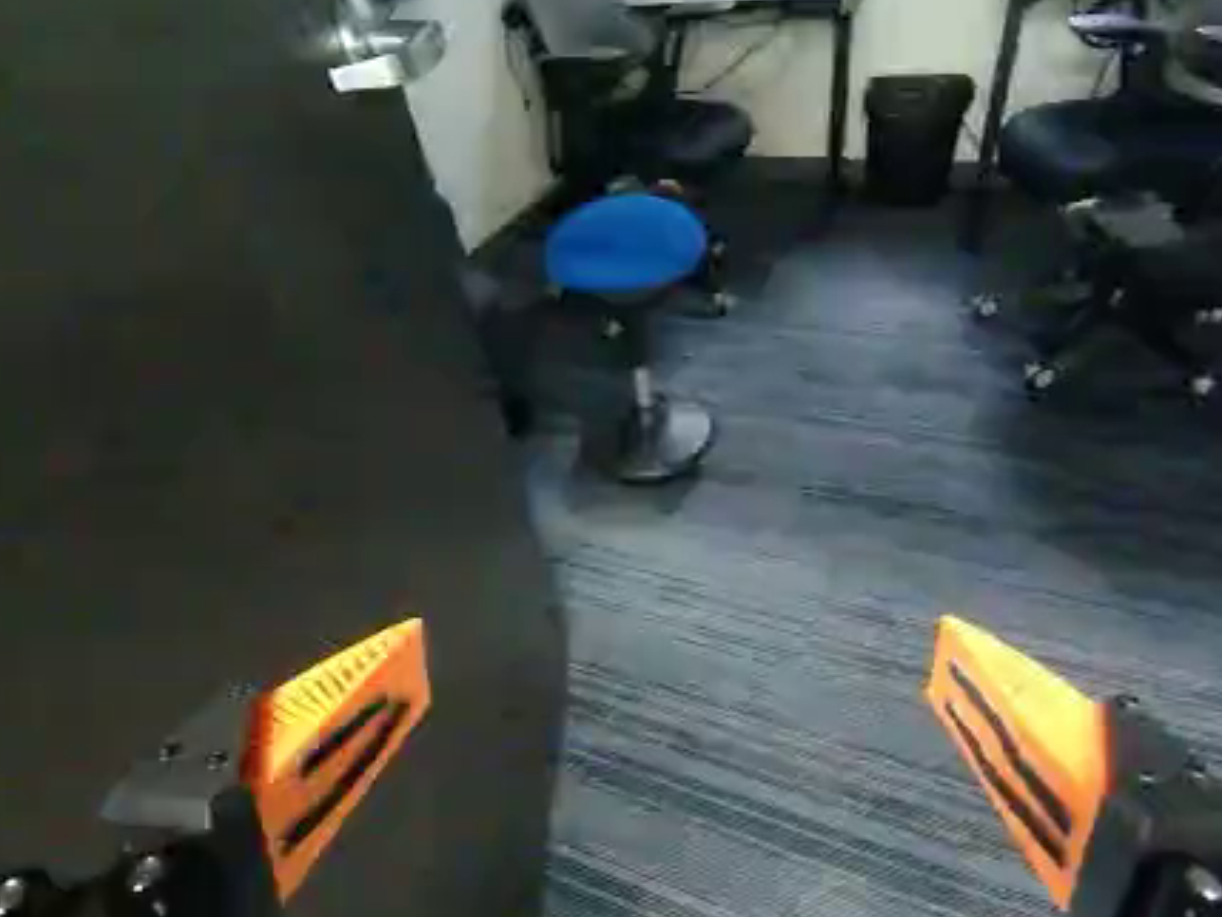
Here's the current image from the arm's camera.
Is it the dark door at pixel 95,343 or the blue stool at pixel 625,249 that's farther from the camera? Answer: The blue stool.
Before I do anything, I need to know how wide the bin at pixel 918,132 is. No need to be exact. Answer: 0.3 m.
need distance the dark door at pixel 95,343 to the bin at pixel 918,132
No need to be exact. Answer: 2.6 m.
